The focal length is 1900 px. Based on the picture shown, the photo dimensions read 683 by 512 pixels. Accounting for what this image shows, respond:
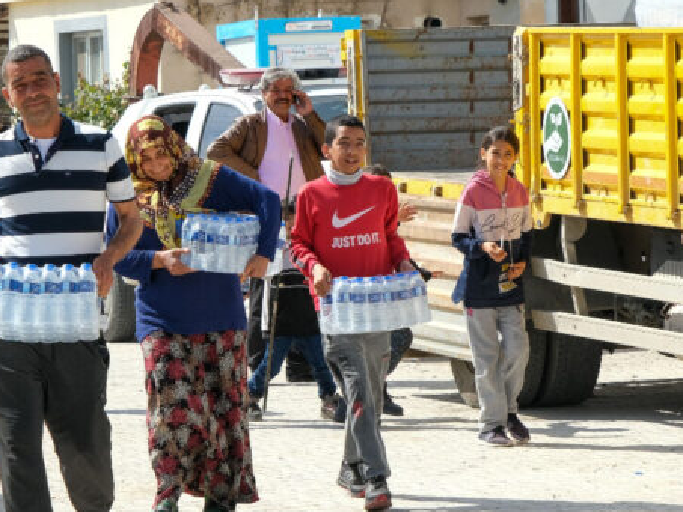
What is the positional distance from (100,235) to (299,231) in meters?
1.69

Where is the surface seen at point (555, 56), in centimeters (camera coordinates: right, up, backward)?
(111, 103, -987)

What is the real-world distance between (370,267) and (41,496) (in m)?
2.12

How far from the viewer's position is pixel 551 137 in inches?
390

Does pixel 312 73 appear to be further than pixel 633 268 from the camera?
Yes

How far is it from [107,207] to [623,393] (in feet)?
15.5

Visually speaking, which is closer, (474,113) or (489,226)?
(489,226)

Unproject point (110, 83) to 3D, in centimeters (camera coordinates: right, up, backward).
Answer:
(-295, 221, -2431)

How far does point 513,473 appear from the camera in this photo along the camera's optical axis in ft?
27.4

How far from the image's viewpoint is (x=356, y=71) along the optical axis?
37.6 feet

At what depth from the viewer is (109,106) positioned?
2124 centimetres

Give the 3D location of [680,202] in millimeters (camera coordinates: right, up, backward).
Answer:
(1564, 247, -8821)

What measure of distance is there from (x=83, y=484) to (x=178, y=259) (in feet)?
4.29

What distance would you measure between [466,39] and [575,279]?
8.29 feet

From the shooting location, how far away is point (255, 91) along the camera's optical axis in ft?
43.3

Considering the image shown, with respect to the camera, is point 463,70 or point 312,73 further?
point 312,73

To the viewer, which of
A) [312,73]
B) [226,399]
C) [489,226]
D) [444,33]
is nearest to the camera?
[226,399]

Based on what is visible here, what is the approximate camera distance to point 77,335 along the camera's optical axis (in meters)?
5.96

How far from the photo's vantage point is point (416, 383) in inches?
464

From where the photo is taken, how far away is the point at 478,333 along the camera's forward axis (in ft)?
30.2

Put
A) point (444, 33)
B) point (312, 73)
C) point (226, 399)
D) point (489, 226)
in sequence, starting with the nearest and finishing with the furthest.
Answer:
point (226, 399) < point (489, 226) < point (444, 33) < point (312, 73)

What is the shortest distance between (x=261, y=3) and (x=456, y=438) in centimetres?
1517

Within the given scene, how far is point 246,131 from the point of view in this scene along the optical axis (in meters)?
10.3
